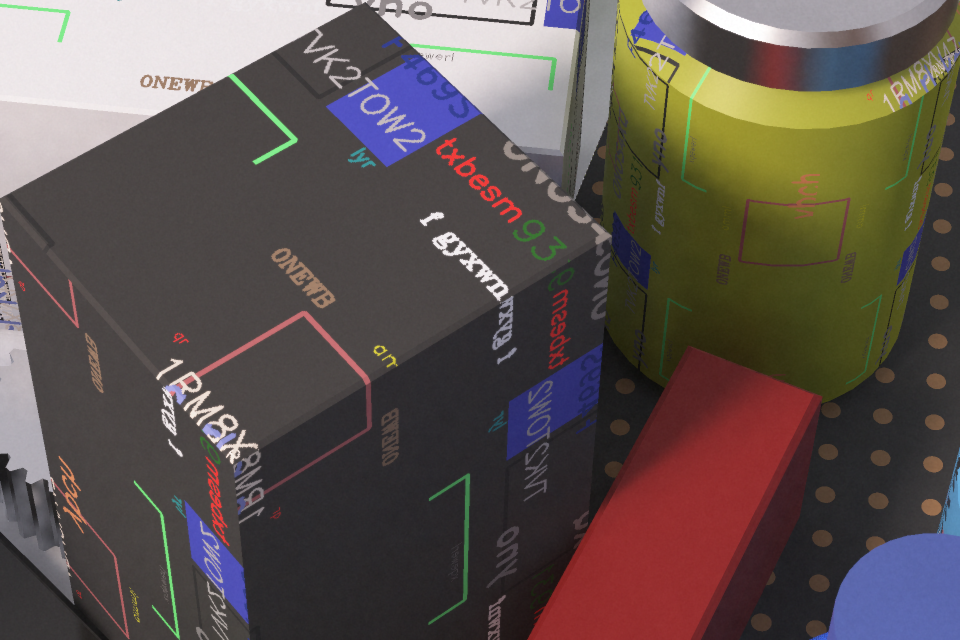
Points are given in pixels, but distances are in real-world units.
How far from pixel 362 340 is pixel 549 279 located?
1.27 inches

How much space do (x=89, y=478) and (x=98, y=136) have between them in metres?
0.08

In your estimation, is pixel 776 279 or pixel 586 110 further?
pixel 586 110

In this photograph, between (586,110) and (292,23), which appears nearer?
(292,23)

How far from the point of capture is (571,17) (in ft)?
1.73

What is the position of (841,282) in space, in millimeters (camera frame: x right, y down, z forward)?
(70, -7, 525)

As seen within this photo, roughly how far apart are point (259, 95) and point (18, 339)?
14.3cm

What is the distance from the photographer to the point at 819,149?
1.611 ft

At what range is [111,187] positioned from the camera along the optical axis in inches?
17.10

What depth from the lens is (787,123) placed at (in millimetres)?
487

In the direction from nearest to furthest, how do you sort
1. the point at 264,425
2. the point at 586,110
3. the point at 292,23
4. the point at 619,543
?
the point at 264,425 → the point at 619,543 → the point at 292,23 → the point at 586,110

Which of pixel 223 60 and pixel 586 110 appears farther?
pixel 586 110

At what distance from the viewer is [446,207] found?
0.43 meters

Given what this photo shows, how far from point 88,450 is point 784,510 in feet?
0.45

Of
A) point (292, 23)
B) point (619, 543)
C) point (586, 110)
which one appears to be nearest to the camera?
point (619, 543)

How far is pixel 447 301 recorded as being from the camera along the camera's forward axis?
0.42 m

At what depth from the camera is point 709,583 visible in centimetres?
48.4

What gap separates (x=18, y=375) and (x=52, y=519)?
1.15 inches

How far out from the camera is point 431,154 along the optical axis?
0.44 metres

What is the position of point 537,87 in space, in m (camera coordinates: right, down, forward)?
(0.011, -0.044, 0.517)

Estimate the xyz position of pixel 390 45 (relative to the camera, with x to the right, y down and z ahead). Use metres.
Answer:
(-0.015, -0.046, 0.455)

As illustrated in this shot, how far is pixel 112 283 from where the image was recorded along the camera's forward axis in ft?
1.39

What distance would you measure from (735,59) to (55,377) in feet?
0.43
